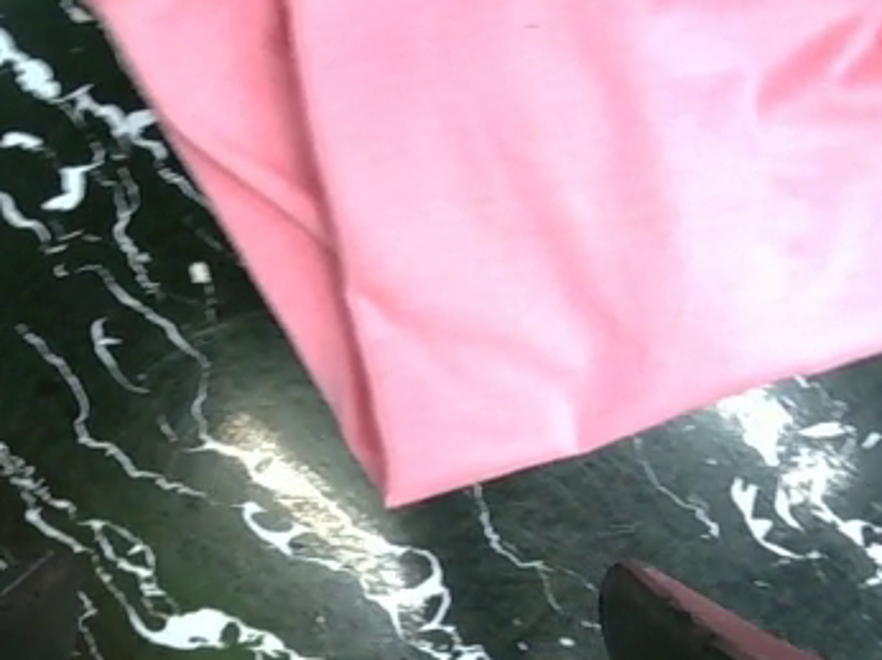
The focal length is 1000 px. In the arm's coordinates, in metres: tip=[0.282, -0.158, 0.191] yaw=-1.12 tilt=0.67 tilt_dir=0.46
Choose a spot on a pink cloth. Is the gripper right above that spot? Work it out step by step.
Pink cloth: at (585, 138)
Spot straight below the gripper: (349, 412)
Offset right in the image ≈ 0.065 m
Offset up in the image ≈ 0.081 m
Image right, in the arm's axes = (cos(yaw), sin(yaw)) = (cos(-1.12), sin(-1.12)) = (0.436, -0.900)
Image up, in the arm's axes = (-sin(yaw), cos(yaw)) = (0.900, 0.436)
Move = offset right × image right + offset up × image up = 0.065 × (0.436, -0.900) + 0.081 × (0.900, 0.436) = (0.101, -0.023) m
Goal = tip + move = (0.282, -0.158) + (0.101, -0.023) = (0.383, -0.181) m
Distance to move = √(0.101² + (-0.023)²) = 0.104 m
Lined up (within 0.02 m)? 0.104 ≥ 0.02, so no
